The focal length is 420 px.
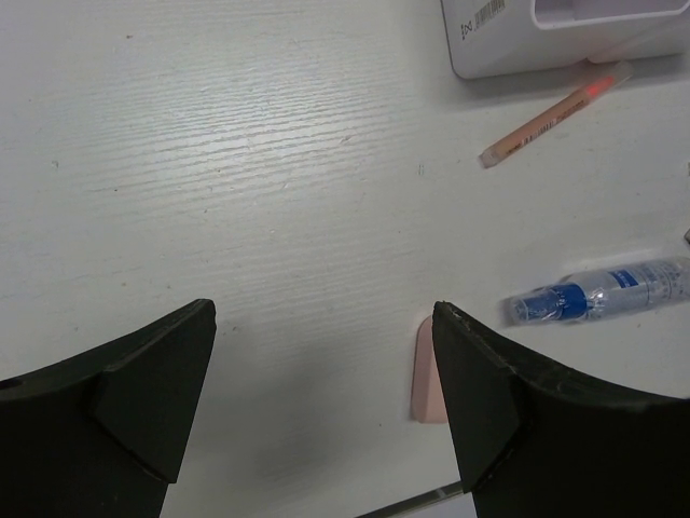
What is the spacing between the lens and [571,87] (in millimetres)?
275

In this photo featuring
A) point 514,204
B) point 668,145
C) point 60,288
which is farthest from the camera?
point 668,145

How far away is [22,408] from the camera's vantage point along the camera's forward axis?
0.06 meters

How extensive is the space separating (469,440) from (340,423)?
0.16 metres

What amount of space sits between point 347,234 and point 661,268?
0.690ft

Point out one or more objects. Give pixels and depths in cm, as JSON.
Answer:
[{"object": "container", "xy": [561, 32], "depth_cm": 20.0}, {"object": "pink stick", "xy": [555, 113], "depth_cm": 26.5}, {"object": "pink eraser", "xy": [428, 372], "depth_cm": 24.6}, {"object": "tube", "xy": [604, 294], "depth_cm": 26.0}]

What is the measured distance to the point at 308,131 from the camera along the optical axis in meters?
0.24

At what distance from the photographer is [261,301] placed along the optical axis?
0.24 meters

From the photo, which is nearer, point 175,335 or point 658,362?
point 175,335

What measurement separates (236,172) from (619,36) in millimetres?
219

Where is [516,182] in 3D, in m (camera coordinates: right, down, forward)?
(0.116, -0.052, 0.271)

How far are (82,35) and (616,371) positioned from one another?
39.1 centimetres

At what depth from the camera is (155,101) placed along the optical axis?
0.718ft

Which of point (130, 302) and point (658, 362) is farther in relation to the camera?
point (658, 362)

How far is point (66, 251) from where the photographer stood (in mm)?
214

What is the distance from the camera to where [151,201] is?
222 millimetres

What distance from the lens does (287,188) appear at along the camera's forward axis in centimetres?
23.8

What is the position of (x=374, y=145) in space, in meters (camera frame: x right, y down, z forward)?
(0.022, -0.069, 0.248)
